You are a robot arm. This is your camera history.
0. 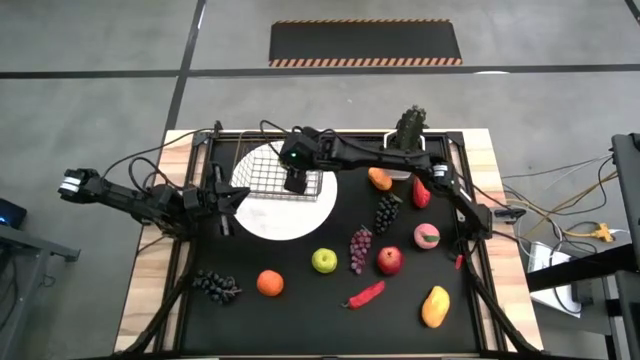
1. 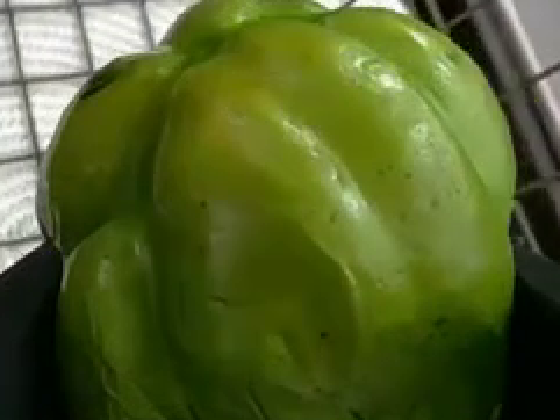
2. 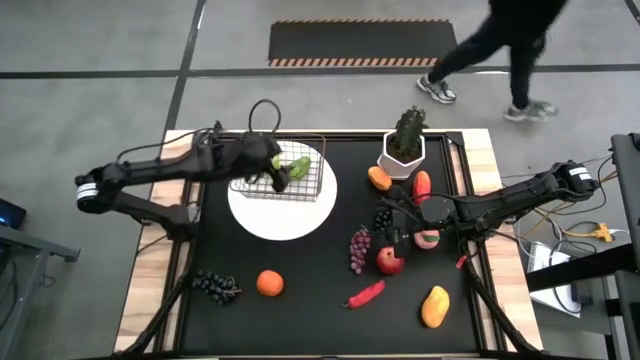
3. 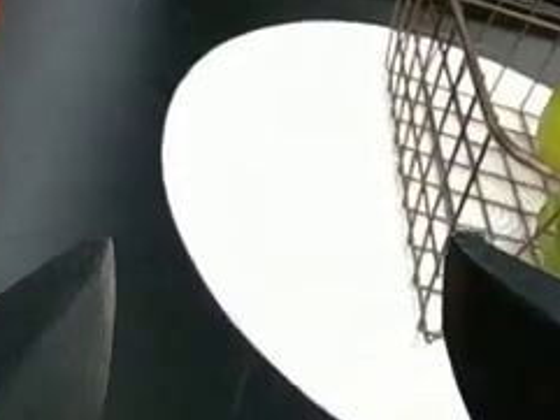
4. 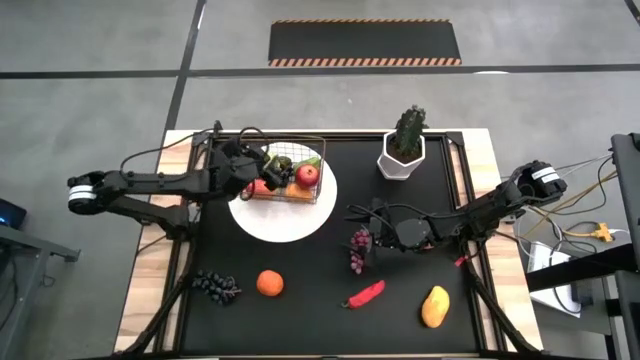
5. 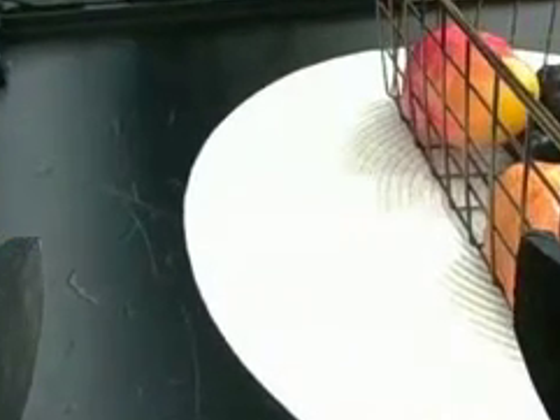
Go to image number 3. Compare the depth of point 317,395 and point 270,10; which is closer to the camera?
point 317,395

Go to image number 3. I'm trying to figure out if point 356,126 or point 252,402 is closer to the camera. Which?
point 252,402

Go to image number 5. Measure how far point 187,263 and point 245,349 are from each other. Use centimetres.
5.9

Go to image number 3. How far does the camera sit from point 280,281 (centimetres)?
35.5

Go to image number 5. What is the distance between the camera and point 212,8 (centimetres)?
56.0

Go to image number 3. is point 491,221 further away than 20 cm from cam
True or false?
True

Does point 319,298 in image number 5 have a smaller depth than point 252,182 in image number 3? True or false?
True

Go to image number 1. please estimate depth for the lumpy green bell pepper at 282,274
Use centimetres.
7.7

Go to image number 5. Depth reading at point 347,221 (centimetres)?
38.7

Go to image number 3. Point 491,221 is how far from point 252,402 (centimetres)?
20.2

